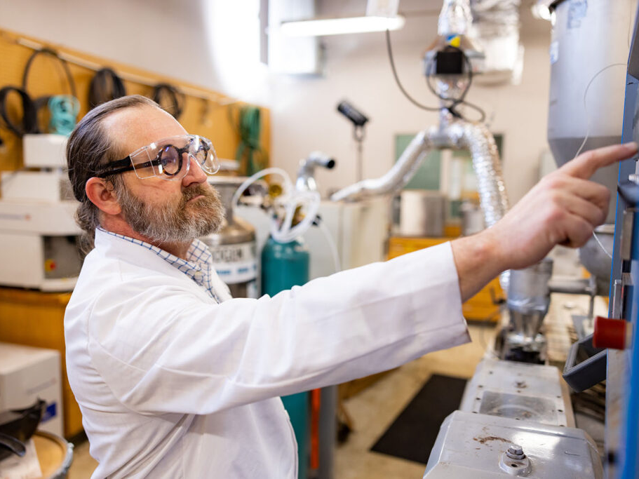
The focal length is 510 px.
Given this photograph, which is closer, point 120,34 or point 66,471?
point 66,471

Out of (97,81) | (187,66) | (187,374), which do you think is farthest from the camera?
(187,66)

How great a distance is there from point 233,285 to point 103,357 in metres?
1.44

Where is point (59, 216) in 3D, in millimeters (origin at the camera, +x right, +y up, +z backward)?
(-1158, 103, -2286)

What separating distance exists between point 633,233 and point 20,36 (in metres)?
3.30

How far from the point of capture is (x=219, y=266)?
84.4 inches

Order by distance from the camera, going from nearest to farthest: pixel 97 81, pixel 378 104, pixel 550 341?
pixel 550 341 → pixel 97 81 → pixel 378 104

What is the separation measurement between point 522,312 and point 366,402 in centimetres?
197

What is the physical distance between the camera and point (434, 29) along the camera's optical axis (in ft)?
17.3

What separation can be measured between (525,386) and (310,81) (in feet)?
16.8

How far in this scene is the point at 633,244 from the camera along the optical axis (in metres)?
0.51

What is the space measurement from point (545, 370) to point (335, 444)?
141 cm

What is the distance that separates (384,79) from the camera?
543 cm

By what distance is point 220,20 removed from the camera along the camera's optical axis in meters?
4.93

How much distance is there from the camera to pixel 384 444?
2.67m

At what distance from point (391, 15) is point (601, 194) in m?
1.95

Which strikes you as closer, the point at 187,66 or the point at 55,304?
the point at 55,304

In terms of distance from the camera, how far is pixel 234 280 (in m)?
2.19

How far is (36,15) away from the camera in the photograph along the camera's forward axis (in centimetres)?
305

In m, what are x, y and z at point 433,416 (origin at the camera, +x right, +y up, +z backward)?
(0.67, -1.04, -3.00)

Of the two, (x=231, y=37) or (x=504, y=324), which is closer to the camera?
(x=504, y=324)

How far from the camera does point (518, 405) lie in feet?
3.37

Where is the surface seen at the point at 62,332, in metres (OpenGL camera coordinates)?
(-1.20, -0.43, -2.41)
